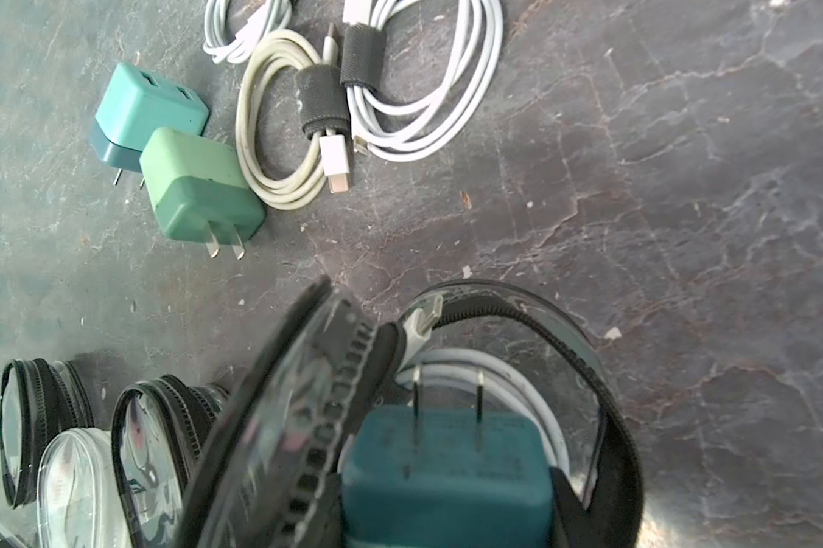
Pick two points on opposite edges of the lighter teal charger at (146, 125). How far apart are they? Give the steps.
True size ≈ 5.1 cm
Endpoints: (127, 170), (168, 78)
Size in the image = √((168 − 127)² + (170 − 78)²) = 101 px
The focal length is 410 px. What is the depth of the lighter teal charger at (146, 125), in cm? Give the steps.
Depth = focal length × true size / size in the image = 410 × 5.1 / 101 = 20.7 cm
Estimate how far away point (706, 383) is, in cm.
11.5
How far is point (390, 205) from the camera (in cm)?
17.0
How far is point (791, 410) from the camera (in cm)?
10.5
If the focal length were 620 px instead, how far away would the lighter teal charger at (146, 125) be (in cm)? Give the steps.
Depth = focal length × true size / size in the image = 620 × 5.1 / 101 = 31.3 cm
